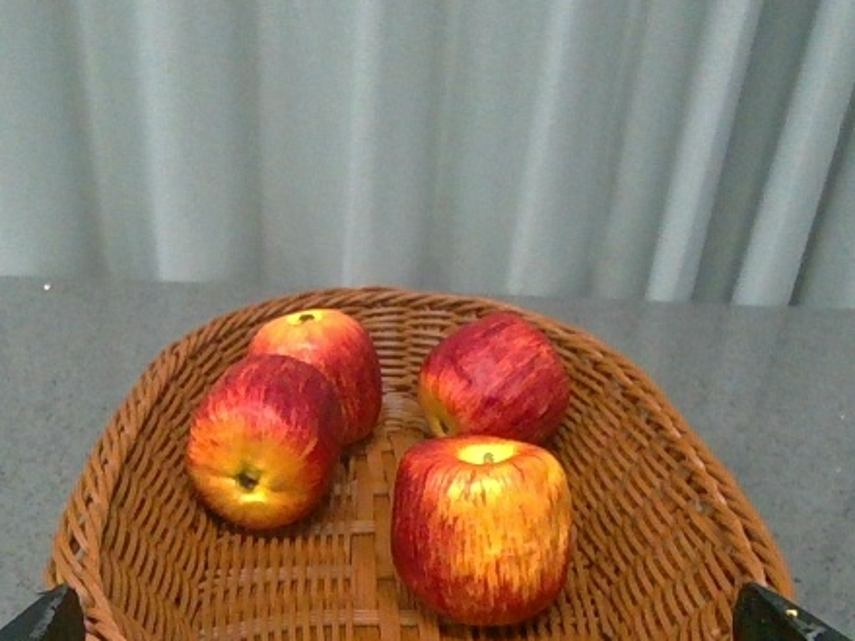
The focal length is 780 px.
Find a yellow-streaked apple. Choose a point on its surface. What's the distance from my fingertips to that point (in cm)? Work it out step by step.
Where the fingertips would meet: pixel (393, 598), depth ~ 10.2 cm
Yellow-streaked apple: pixel (323, 337), depth ~ 37.2 cm
Ahead = object depth - fingertip depth = 37.2 - 10.2 = 27.0 cm
Right of the fingertips ~ -1.0 cm
Down from the fingertips ~ -6.8 cm
Total distance = sqrt(ahead**2 + right**2 + down**2) = sqrt(27.0**2 + (-1.0)**2 + (-6.8)**2) = 27.9 cm
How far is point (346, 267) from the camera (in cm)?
65.9
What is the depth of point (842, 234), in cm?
64.5
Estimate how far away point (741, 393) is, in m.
0.503
